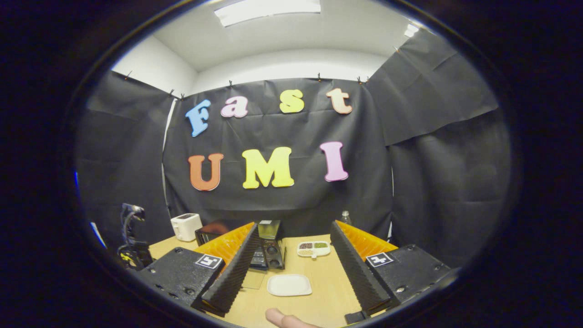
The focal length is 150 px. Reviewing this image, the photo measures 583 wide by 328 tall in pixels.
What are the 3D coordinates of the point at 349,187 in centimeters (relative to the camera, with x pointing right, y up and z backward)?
(39.3, -16.5, -97.0)

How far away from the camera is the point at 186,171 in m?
0.977

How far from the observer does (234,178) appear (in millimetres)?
999

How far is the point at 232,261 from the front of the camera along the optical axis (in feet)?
0.238

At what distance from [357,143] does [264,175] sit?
72.4 cm

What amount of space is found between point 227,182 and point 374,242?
105.5cm

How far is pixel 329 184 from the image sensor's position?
0.968 meters

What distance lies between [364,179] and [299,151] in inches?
20.34

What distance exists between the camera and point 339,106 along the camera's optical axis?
106.8 cm

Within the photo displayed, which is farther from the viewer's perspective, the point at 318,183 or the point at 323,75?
the point at 323,75

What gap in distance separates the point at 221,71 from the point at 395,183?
217.3 centimetres

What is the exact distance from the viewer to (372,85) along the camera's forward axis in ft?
3.214

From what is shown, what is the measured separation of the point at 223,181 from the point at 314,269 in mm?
878

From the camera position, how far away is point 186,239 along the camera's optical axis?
0.641m

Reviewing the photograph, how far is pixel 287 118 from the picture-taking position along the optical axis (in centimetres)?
107.0

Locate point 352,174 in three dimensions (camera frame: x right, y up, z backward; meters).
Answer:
(0.423, -0.065, -0.981)

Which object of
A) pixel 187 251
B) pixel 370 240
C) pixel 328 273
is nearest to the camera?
pixel 187 251

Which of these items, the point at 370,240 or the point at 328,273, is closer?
the point at 370,240

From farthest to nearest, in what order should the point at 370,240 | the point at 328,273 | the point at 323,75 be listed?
1. the point at 323,75
2. the point at 328,273
3. the point at 370,240

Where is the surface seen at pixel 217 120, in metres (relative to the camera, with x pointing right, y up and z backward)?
(-0.620, 0.437, -1.044)

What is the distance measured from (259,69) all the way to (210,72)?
68.3cm

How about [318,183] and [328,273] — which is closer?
[328,273]

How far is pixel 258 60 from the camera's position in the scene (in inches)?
50.37
